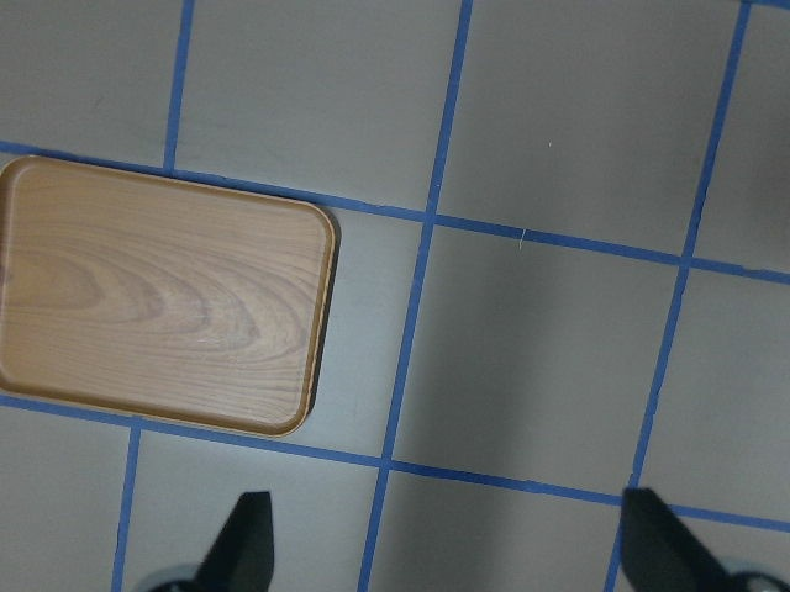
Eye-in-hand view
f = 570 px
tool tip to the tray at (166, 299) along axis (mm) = 375
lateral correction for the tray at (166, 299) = left
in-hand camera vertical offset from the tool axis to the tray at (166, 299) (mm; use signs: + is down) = -17
